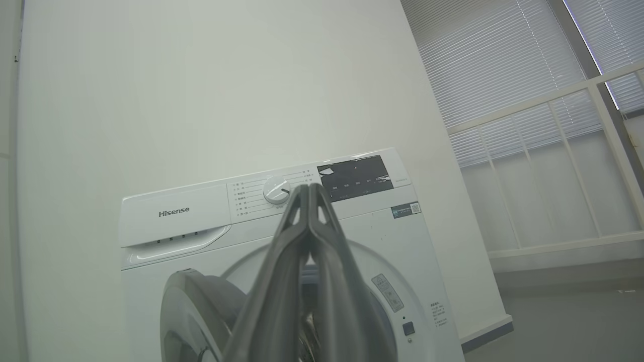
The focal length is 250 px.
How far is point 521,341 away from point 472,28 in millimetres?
1902

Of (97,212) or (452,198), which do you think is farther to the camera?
(452,198)

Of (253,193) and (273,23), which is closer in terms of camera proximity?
(253,193)

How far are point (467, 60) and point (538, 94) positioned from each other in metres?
0.51

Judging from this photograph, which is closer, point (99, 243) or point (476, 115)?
point (99, 243)

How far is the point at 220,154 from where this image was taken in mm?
1074

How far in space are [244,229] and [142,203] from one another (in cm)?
20.4

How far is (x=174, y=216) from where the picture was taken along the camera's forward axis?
18.37 inches

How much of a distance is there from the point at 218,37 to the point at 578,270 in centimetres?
248.3

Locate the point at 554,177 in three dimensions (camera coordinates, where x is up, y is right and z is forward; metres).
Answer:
(-0.025, 1.514, 1.519)

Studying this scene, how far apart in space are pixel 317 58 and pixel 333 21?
0.845 feet

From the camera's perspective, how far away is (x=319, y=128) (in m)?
1.17

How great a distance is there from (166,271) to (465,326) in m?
1.24

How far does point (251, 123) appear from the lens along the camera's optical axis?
1.12m

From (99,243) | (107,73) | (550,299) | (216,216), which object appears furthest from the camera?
(550,299)

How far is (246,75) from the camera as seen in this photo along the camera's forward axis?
1.17 metres

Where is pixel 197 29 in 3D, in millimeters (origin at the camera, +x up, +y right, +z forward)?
(707, -592, 1183)

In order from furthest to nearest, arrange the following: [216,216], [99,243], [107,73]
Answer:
[107,73] → [99,243] → [216,216]

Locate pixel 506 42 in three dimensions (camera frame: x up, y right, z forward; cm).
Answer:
(88.6, 126.9, 160.3)

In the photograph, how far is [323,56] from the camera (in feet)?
4.15

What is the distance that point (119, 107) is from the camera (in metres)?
1.04

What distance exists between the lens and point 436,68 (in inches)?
71.49

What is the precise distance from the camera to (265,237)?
0.47 meters
